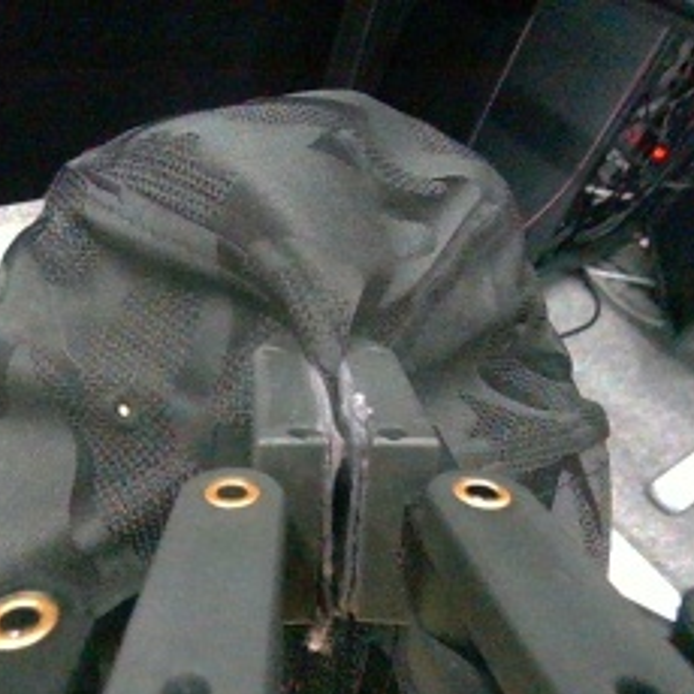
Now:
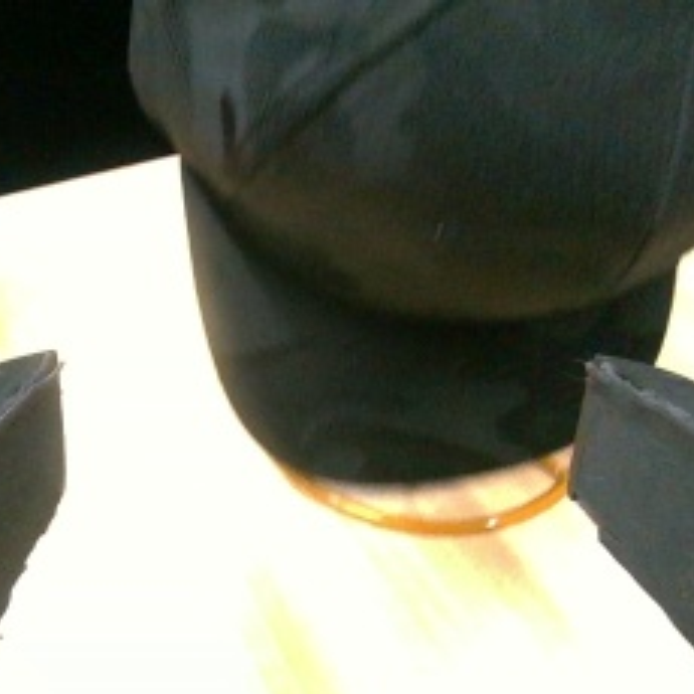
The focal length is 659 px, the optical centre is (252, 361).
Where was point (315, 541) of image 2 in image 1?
out of view
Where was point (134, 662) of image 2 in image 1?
out of view
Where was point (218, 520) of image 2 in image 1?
out of view
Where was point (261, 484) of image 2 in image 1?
out of view
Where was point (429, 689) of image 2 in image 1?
out of view
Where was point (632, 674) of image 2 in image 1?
out of view
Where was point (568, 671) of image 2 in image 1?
out of view
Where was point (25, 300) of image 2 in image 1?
out of view
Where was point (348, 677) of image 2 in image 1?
out of view
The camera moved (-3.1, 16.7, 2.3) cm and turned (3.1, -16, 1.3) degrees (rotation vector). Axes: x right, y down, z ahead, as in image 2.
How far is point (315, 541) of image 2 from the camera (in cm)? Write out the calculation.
Match in image 1: out of view, so can't triangulate
Depth ≈ 24.8 cm
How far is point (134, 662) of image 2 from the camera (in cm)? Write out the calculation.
Match in image 1: out of view, so can't triangulate
Depth ≈ 21.7 cm
